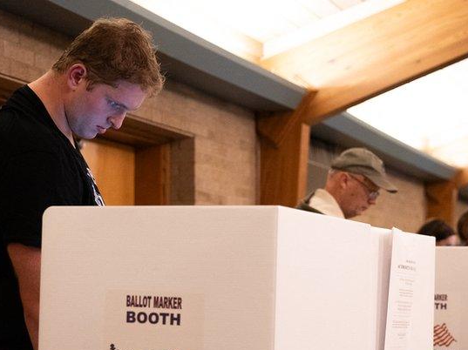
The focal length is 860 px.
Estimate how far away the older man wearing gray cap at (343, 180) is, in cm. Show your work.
Endpoints: (297, 208), (379, 157)
True size ≈ 34.9 cm
Size in the image = √((379 − 297)² + (208 − 157)²) = 97 px
Depth = focal length × true size ÷ size in the image = 860 × 34.9 ÷ 97 = 309.4 cm
